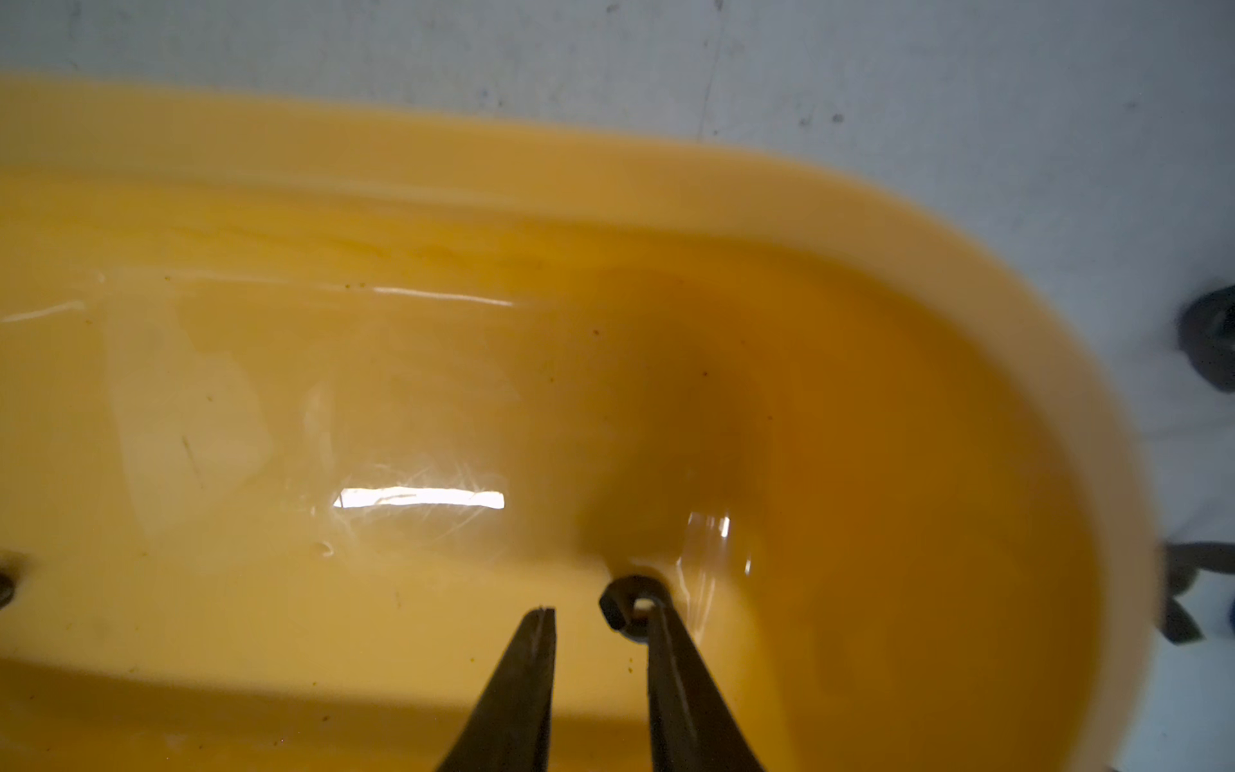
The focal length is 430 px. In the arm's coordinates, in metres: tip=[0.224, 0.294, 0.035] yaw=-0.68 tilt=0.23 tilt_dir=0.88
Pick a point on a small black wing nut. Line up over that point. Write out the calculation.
Small black wing nut: at (611, 605)
Spot straight below the gripper: (609, 581)
Offset right in the image ≈ 0.000 m
Offset up in the image ≈ -0.005 m
Image right, in the arm's axes = (cos(yaw), sin(yaw)) = (cos(-0.68), sin(-0.68)) = (0.778, -0.629)
Image up, in the arm's axes = (-sin(yaw), cos(yaw)) = (0.629, 0.778)
Move = offset right · image right + offset up · image up = 0.000 · (0.778, -0.629) + (-0.005) · (0.629, 0.778) = (-0.003, -0.004) m
Goal = tip + move = (0.224, 0.294) + (-0.003, -0.004) = (0.221, 0.290) m
Length of the move = √((-0.003)² + (-0.004)²) = 0.005 m
Lined up already (within 0.02 m)? 0.005 < 0.02, so yes
